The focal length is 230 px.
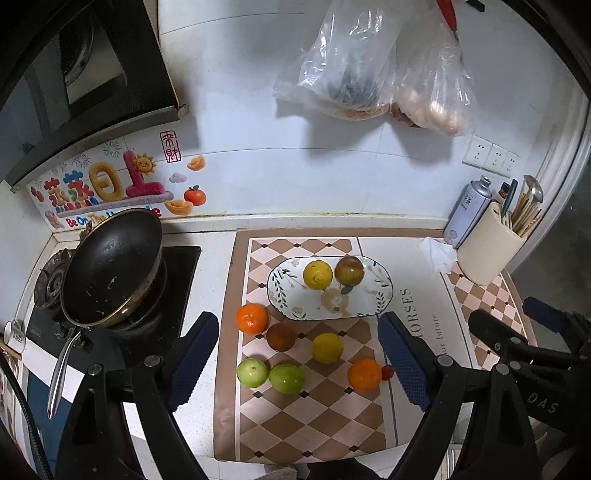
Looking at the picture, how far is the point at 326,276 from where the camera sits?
1.469 feet

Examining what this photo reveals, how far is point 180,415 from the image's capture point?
0.29m

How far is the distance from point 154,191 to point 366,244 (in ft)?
1.91

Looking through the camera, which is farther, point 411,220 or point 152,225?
point 411,220

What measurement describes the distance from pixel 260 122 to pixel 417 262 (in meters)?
0.51

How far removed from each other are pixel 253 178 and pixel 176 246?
0.29 meters

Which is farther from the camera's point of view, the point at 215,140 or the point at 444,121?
the point at 215,140

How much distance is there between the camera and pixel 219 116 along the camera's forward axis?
0.38m

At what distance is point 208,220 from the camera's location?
0.57 m

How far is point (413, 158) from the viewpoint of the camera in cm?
46.5

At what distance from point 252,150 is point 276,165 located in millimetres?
63

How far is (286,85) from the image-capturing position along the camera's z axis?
1.021ft

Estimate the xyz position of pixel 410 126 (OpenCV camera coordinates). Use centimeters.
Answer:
(23.4, -25.6, 37.3)

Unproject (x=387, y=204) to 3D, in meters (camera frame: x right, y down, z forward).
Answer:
(0.247, -0.126, 0.580)

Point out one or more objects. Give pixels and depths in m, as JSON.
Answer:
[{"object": "brown-green apple", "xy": [349, 270], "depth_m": 0.457}, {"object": "oval patterned plate", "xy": [377, 299], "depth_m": 0.465}, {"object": "yellow fruit", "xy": [327, 348], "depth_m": 0.360}, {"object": "brown fruit", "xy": [282, 337], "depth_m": 0.372}, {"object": "yellow citrus", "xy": [318, 274], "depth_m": 0.449}, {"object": "black wok", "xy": [111, 270], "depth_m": 0.419}]

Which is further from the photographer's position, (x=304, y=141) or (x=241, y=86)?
(x=304, y=141)

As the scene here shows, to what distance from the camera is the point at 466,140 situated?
405 millimetres

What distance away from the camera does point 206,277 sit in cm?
50.4
